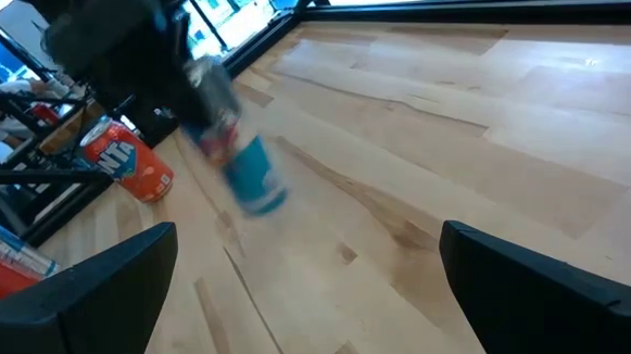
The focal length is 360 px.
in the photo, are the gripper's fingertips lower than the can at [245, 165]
Yes.
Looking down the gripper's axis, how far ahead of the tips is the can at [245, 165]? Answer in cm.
Approximately 17.2 cm.
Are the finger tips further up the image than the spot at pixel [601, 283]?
Yes.
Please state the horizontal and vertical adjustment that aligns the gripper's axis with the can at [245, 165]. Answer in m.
To center the can at [245, 165] on the tool axis, the gripper moves 0.037 m left and 0.031 m down.
